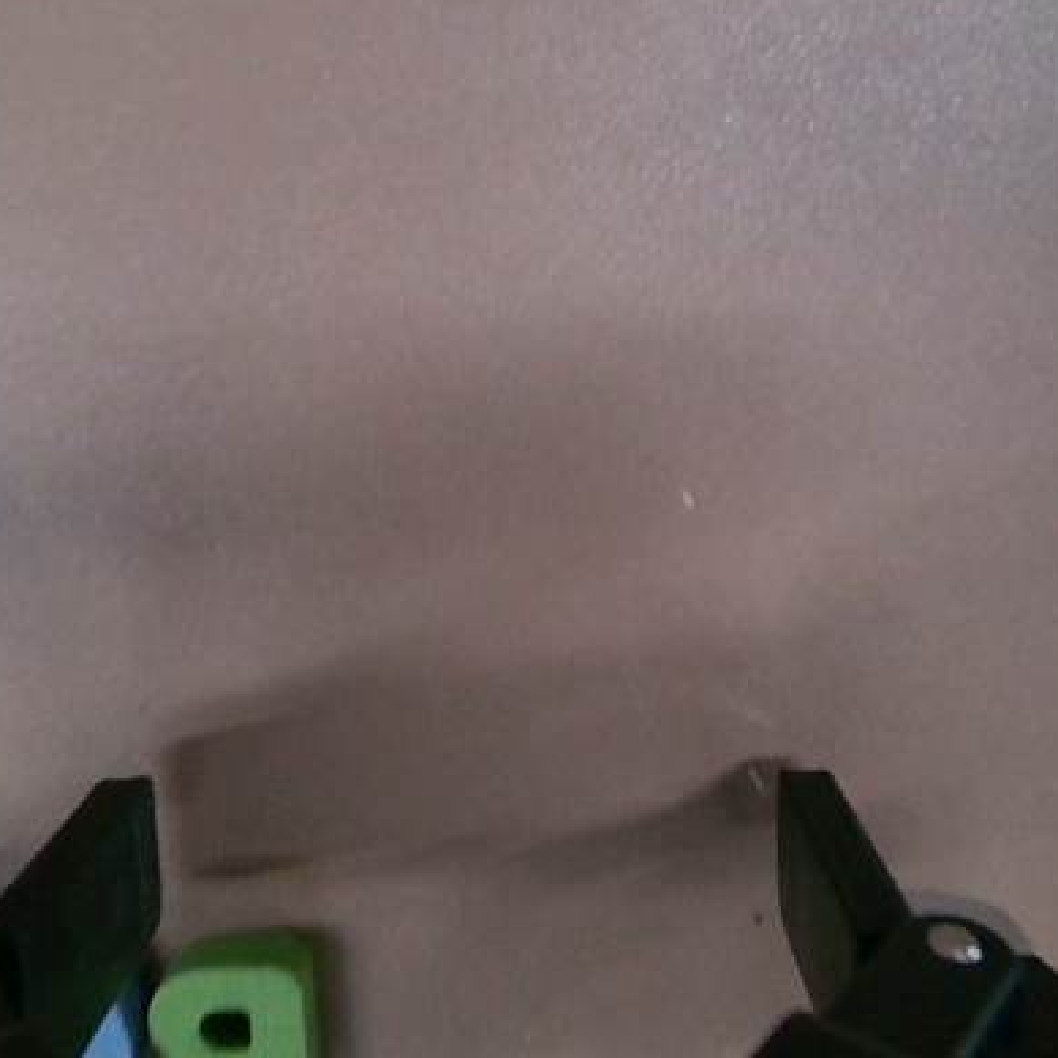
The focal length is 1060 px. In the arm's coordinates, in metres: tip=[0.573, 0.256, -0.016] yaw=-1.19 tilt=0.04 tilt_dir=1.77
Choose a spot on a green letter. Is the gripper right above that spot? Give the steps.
Green letter: at (237, 996)
Going straight down, the gripper lands at: (467, 792)
Error right in the image: about -0.031 m
Error up in the image: about -0.022 m
Image right, in the arm's axes = (cos(yaw), sin(yaw)) = (cos(-1.19), sin(-1.19)) = (0.372, -0.928)
Image up, in the arm's axes = (-sin(yaw), cos(yaw)) = (0.928, 0.372)
Move = error right * image right + error up * image up = -0.031 * (0.372, -0.928) + (-0.022) * (0.928, 0.372) = (-0.032, 0.021) m
Target = tip + move = (0.573, 0.256) + (-0.032, 0.021) = (0.541, 0.277) m
Distance to move = sqrt((-0.032)^2 + 0.021^2) = 0.038 m
Lined up (within 0.02 m)? 0.038 >= 0.02, so no
